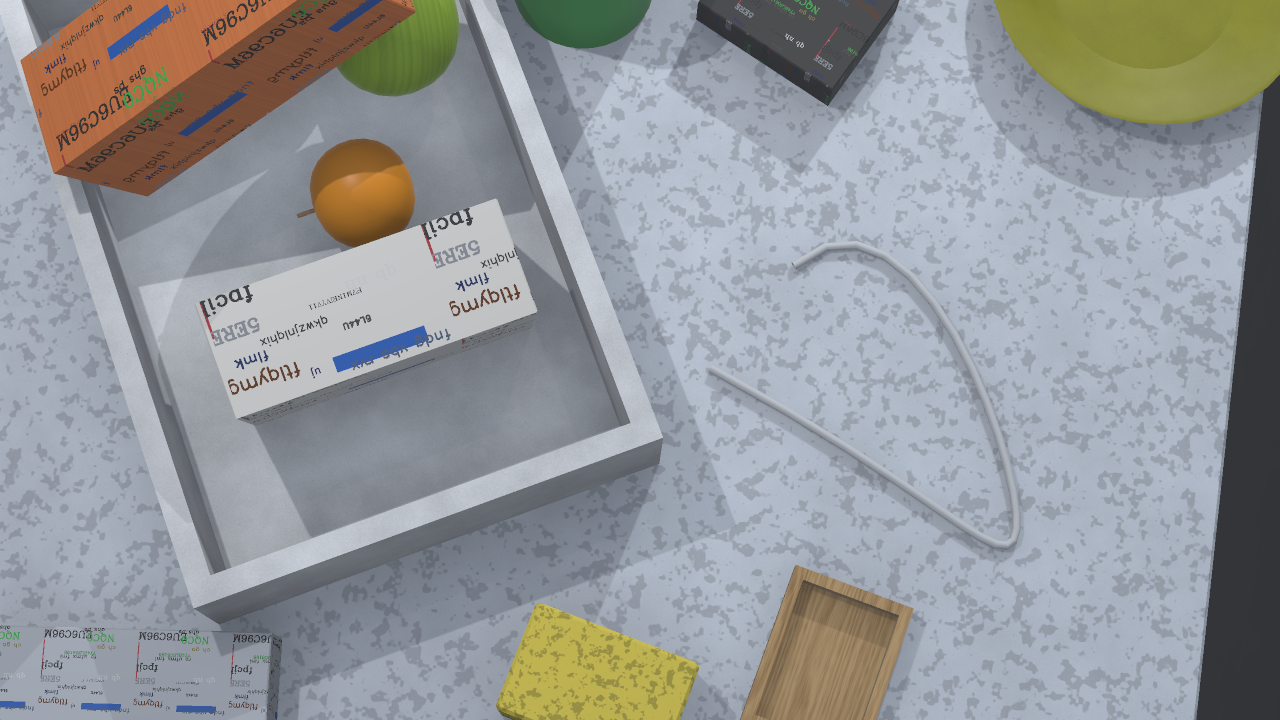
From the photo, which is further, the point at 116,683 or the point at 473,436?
the point at 473,436

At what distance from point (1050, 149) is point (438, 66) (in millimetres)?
363

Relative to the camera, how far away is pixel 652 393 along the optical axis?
3.934 ft

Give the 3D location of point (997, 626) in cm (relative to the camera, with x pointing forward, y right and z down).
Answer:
(117.2, 19.9, 14.8)

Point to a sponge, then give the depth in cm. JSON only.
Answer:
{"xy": [591, 674], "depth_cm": 112.1}

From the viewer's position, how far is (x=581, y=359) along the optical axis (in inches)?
47.24

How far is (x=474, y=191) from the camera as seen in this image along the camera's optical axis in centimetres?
122.2

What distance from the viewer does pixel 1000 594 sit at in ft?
3.86

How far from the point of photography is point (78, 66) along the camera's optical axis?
1.11 m

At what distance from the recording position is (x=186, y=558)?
1097mm

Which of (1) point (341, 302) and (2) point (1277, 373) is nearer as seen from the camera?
(1) point (341, 302)

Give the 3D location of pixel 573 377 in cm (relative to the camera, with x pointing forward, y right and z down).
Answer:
(119.7, -3.8, 1.0)

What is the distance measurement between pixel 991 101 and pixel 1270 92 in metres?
0.38

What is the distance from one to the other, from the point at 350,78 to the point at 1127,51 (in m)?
0.46

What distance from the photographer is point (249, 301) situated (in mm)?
1094

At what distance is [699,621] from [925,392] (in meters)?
0.18

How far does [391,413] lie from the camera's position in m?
1.19
